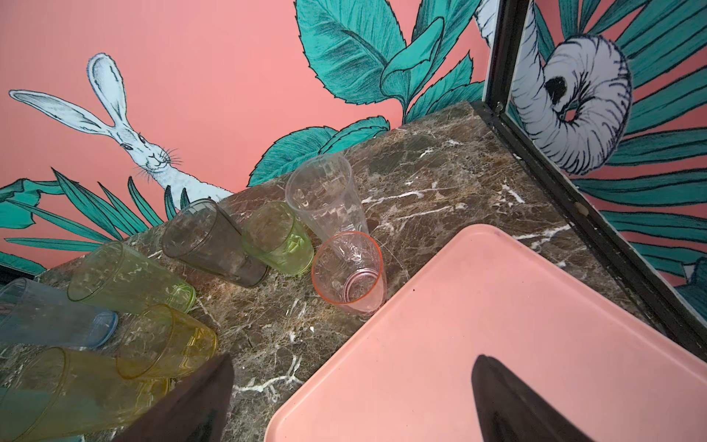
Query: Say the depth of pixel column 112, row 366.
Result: Looks like 31.7 cm.
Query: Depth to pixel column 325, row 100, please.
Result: Close to 46.0 cm.
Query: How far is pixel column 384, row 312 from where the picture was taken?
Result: Maybe 32.5 cm.
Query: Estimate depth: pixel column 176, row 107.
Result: Close to 42.6 cm.
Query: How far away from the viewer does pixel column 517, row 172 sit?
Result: Estimated at 37.3 cm.
